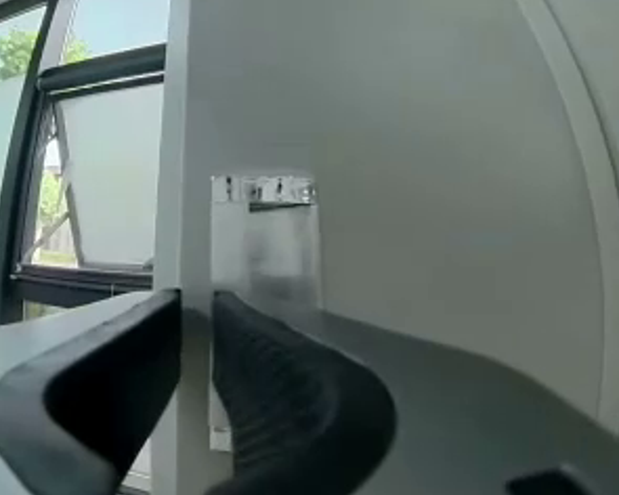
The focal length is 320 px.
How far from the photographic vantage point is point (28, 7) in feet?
2.79

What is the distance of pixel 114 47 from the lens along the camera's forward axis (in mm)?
935

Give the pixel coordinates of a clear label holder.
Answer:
[261,223]

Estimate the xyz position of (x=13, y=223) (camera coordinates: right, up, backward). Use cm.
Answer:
(-100.0, 1.1, -81.9)

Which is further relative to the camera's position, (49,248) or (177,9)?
(49,248)

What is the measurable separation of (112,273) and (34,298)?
318 mm

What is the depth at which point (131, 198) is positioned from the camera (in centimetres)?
99.0

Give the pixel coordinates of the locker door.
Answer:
(439, 160)

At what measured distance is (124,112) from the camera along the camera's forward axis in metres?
0.96

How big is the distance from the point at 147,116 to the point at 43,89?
0.47 metres

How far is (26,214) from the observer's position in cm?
85.5

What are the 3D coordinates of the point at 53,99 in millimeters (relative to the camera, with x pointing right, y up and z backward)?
(-992, 534, -890)

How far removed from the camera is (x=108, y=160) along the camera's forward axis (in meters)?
0.97

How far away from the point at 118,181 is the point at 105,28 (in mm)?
711

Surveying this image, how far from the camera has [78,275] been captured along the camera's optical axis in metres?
0.86

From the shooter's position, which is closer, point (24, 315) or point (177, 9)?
point (177, 9)

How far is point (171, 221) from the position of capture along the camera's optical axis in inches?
7.42

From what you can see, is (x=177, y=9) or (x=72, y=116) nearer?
(x=177, y=9)

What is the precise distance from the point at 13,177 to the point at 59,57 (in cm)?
57.8
